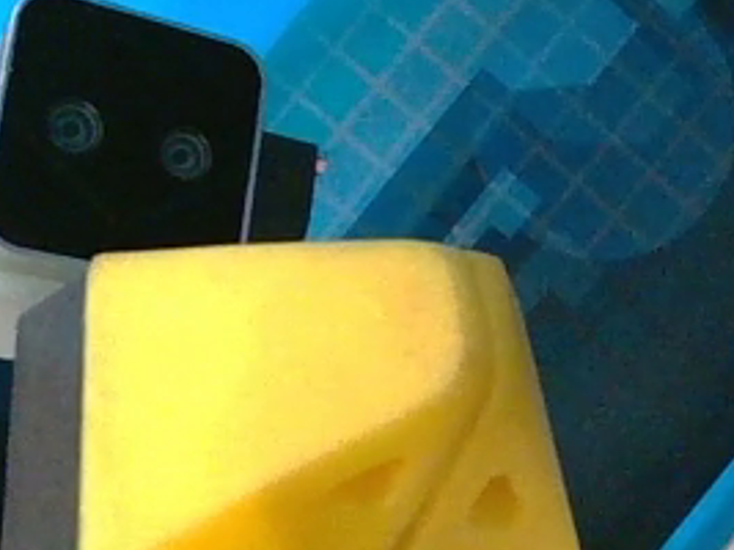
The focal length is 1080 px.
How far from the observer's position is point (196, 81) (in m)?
0.175

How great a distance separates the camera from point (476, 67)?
704 mm

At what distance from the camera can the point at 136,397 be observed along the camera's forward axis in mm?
92

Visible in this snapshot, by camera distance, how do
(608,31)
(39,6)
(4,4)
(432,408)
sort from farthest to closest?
(608,31)
(4,4)
(39,6)
(432,408)

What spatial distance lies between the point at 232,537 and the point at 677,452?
27.38 inches

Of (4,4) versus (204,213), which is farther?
(4,4)

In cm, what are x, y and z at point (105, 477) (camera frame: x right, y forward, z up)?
(-2.2, 8.9, -1.7)

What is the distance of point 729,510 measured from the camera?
2.291 ft

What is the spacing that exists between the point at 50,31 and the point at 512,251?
56.8 cm

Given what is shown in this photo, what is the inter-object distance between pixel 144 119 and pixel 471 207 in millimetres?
548

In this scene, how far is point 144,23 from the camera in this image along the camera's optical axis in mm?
172

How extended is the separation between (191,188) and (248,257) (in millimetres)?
80

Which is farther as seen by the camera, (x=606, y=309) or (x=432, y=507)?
(x=606, y=309)

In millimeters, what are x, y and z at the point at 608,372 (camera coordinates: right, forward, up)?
(163, 727, -66)

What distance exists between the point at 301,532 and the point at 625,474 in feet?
2.224

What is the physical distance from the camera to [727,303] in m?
0.734

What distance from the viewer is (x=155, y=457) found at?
8.8 centimetres

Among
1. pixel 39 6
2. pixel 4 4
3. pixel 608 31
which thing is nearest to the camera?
pixel 39 6

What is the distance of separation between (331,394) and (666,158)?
674mm

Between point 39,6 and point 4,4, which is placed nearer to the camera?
point 39,6

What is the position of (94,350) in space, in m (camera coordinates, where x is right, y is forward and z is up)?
(-0.024, 0.096, -0.007)

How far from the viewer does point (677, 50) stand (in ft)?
2.361

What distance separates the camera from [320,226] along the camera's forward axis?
69.7 cm
